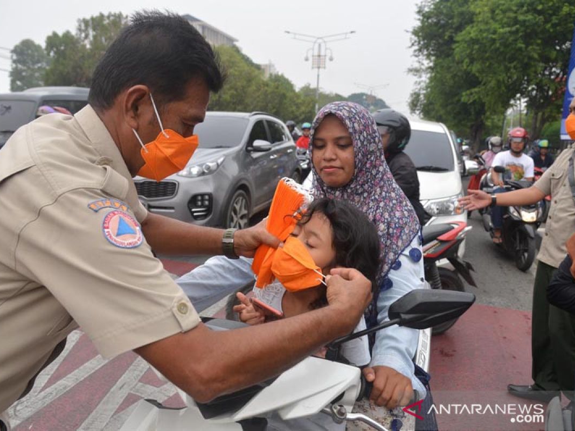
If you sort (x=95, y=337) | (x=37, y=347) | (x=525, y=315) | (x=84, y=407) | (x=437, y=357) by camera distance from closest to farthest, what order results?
(x=95, y=337) → (x=37, y=347) → (x=84, y=407) → (x=437, y=357) → (x=525, y=315)

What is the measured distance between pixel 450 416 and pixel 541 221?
16.8ft

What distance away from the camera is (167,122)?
141 cm

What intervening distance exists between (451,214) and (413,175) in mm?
1113

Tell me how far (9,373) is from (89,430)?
5.19 feet

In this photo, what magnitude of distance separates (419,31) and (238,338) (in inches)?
1080

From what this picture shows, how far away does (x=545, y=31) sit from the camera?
46.5 ft

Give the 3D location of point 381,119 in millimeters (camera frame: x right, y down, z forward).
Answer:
(870, -891, 3923)

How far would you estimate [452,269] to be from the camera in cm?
391

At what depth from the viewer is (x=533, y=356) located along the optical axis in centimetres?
291

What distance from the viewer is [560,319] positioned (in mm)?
2618

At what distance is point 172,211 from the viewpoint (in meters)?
5.41

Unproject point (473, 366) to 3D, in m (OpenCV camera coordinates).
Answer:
(1.47, 1.19, 3.31)

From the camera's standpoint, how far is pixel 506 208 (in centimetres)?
583

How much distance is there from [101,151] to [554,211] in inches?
113

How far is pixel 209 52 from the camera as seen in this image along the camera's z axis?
1.48 meters

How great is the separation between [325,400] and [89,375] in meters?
2.53

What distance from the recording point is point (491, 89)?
52.2 feet

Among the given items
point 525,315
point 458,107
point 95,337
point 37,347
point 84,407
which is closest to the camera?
point 95,337

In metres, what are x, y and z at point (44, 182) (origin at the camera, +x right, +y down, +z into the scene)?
(-0.57, -0.08, 1.02)

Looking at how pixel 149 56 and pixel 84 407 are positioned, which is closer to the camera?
pixel 149 56

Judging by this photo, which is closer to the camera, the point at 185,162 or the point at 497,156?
the point at 185,162

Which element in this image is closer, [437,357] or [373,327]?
[373,327]
